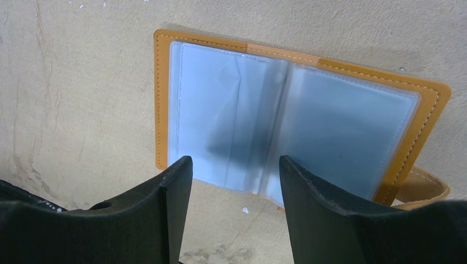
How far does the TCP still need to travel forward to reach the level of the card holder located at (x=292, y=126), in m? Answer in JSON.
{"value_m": 0.012}
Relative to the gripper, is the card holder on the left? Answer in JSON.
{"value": false}
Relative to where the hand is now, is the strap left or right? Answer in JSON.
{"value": "right"}
